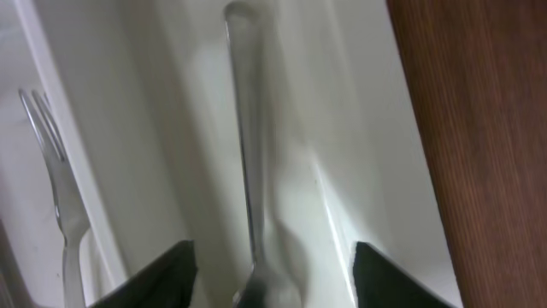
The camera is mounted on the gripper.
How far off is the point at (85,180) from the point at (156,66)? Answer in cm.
6.8
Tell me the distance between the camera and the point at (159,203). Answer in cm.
12.9
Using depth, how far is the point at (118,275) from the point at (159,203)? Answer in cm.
3.8
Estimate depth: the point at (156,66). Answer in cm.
13.7
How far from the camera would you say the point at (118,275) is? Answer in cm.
9.6
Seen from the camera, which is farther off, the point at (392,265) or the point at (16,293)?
point at (16,293)
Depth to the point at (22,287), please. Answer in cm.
13.4
